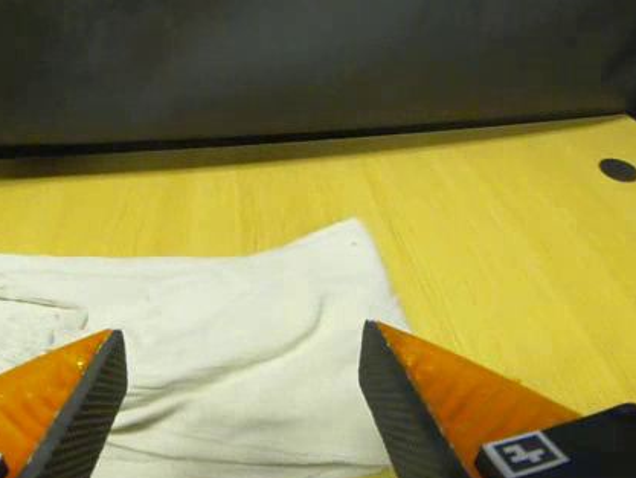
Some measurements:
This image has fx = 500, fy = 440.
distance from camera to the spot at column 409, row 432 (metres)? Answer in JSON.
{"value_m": 0.116}
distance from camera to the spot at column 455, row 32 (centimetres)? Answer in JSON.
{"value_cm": 46.0}
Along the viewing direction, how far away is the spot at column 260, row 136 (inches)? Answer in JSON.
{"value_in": 21.9}
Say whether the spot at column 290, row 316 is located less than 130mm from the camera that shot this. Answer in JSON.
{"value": false}
